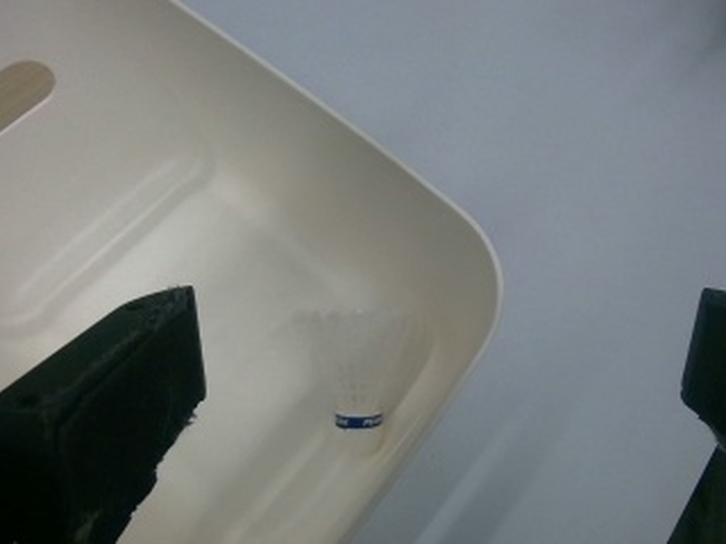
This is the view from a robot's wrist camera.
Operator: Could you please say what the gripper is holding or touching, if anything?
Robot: The gripper is open and doesn't appear to be holding anything.
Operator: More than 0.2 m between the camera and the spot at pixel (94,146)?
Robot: yep
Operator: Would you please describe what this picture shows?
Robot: A white shuttlecock with a blue band lies in the corner of an off-white bin on a pale surface, with two dark gripper fingers at the edges of the view.
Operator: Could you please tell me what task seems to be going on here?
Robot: Possibly picking up or placing a shuttlecock
